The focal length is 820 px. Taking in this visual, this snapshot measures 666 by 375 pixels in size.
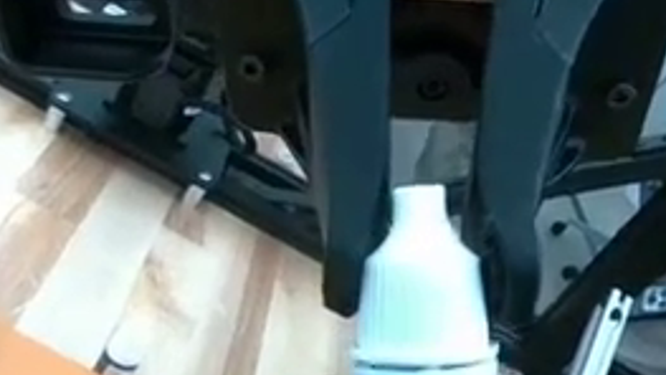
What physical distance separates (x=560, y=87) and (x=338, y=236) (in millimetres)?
38

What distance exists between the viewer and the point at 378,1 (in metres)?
0.123

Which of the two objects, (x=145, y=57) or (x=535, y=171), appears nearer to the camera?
(x=535, y=171)

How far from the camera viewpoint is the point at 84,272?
0.477 meters

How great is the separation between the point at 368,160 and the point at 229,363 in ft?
1.296

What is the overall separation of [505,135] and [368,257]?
0.025 metres

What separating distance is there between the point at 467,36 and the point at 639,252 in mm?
496

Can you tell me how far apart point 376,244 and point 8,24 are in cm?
10.8

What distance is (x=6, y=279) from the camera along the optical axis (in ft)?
1.434

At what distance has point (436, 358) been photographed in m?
0.091

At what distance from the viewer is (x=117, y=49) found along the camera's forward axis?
0.186 meters

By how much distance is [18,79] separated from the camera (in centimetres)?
57.9

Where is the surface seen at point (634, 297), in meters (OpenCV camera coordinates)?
(0.240, 0.087, 0.638)

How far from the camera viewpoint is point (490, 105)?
0.365 feet

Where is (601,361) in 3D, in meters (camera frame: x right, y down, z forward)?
(0.207, 0.133, 0.615)

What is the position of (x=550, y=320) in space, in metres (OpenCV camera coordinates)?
(0.178, 0.109, 0.657)

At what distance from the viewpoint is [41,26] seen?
0.185m

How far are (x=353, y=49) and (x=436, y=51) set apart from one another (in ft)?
0.201

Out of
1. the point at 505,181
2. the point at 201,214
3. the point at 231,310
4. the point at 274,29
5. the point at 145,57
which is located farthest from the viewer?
the point at 201,214

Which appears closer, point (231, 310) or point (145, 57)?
point (145, 57)

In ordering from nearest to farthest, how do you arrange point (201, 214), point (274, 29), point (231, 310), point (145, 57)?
1. point (274, 29)
2. point (145, 57)
3. point (231, 310)
4. point (201, 214)

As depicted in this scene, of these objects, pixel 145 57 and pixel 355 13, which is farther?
pixel 145 57

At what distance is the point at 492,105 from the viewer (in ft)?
0.365
